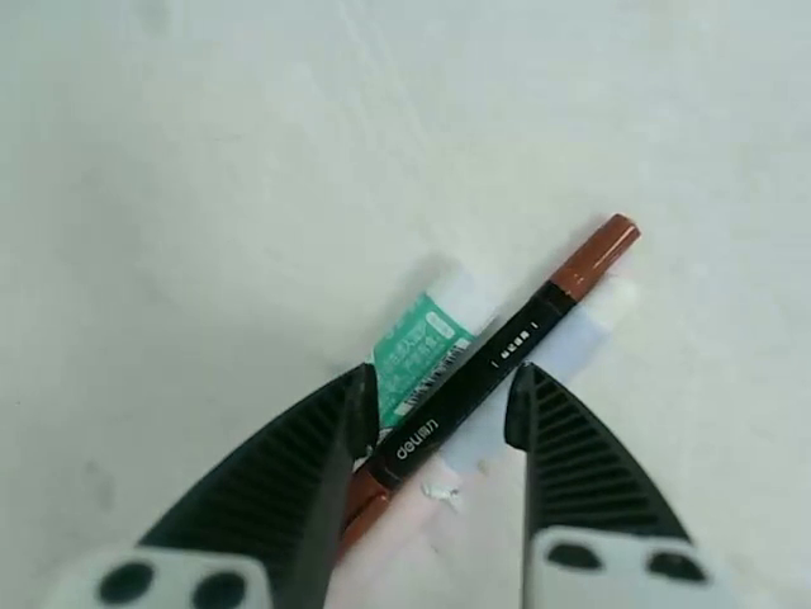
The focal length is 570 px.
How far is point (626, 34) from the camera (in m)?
0.159
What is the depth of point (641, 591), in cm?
7.2
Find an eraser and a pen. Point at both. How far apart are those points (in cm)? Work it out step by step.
Eraser: at (426, 344), depth ≈ 16.5 cm
Pen: at (507, 349), depth ≈ 16.3 cm
Offset in the image plane ≈ 2.3 cm
Depth offset = 16.5 - 16.3 = 0.2 cm
Straight-line distance = sqrt(offset in the image plane^2 + depth offset^2) = sqrt(2.3^2 + 0.2^2) = 2.3 cm
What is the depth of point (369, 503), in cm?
16.9
